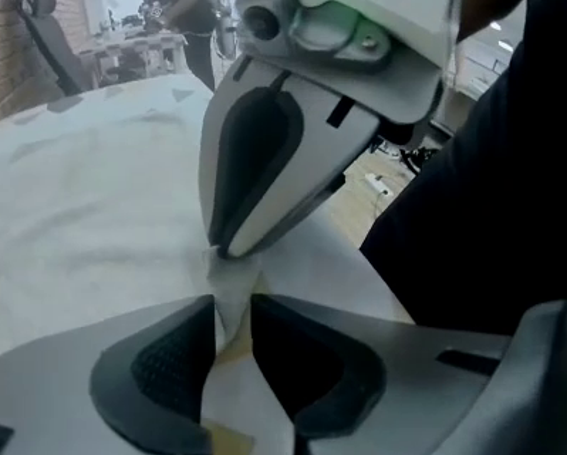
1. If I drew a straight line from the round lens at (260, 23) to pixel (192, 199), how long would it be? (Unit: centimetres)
13 centimetres
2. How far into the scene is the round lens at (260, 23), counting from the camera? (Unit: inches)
3 inches
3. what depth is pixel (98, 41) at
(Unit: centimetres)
73 centimetres
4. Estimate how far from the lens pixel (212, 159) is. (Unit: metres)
0.12 metres
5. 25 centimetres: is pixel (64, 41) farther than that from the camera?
Yes
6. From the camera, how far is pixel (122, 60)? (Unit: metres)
0.81 metres
